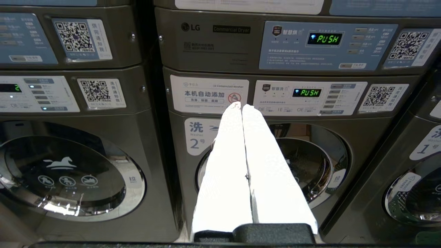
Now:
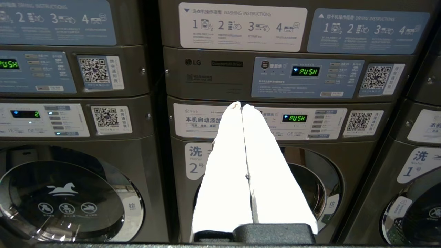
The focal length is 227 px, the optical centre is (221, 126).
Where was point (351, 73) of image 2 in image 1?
[379, 41]
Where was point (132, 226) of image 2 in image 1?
[134, 197]
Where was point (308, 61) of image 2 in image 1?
[329, 26]
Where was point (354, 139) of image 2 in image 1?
[370, 115]
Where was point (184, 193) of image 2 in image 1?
[185, 167]
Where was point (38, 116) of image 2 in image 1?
[19, 90]
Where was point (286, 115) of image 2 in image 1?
[297, 90]
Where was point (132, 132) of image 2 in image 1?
[126, 107]
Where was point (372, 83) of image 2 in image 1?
[402, 53]
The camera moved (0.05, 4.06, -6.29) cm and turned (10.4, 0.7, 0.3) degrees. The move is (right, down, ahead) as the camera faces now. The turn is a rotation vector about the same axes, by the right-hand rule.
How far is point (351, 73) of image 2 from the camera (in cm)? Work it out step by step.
Same point in image 1: (379, 41)
Lens distortion: small
With the camera's turn undone = (379, 41) rotated by (-10.4, -0.7, -0.3) degrees = (367, 85)
Shift in x = 367 − 351 = 16 px
Pixels from centre = 367 − 221 = 146 px
Depth = (focal length × move right − pixels from centre × move ahead) / shift = (227 × 0.05 − 146 × (-6.29)) / 16 = (11.35 − (-918.34)) / 16 = 929.69 / 16 = 58.1 cm
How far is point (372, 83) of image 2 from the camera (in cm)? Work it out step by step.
Same point in image 1: (402, 53)
Lens distortion: small
With the camera's turn undone = (402, 53) rotated by (-10.4, -0.7, -0.3) degrees = (390, 96)
Shift in x = 390 − 372 = 18 px
Pixels from centre = 390 − 221 = 169 px
Depth = (focal length × move right − pixels from centre × move ahead) / shift = (227 × 0.05 − 169 × (-6.29)) / 18 = (11.35 − (-1063.01)) / 18 = 1074.36 / 18 = 59.7 cm
